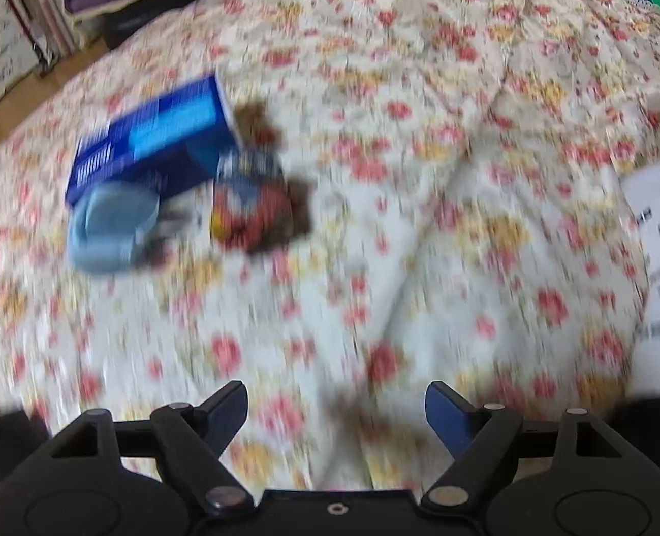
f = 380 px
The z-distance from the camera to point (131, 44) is 0.51 meters.
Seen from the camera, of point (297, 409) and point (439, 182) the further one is point (439, 182).
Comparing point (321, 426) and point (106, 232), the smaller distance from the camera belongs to point (321, 426).
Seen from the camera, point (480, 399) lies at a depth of 0.19 meters.
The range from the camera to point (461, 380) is 0.19 meters.
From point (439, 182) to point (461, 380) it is 0.14 meters.
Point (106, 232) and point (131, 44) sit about 0.49 meters from each other.
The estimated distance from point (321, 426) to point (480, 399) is 0.09 meters.
